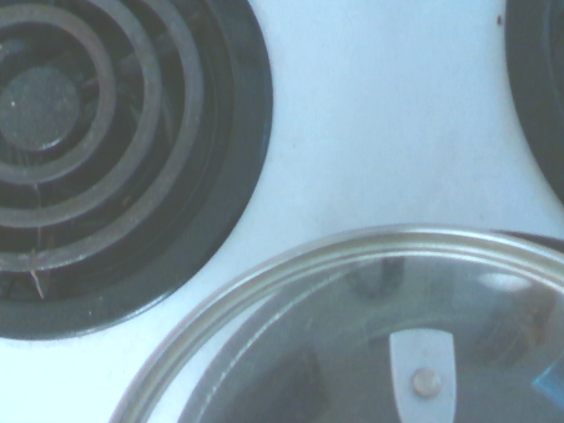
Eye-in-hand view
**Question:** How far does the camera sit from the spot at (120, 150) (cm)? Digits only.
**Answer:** 30.0

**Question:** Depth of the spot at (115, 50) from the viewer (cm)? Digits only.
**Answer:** 30.9

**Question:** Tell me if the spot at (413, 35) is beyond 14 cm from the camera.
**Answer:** yes

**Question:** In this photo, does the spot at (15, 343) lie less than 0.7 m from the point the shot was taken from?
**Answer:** yes

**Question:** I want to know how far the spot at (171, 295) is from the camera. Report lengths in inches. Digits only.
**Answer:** 11.5

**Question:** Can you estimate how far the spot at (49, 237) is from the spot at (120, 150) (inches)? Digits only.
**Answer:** 1.7

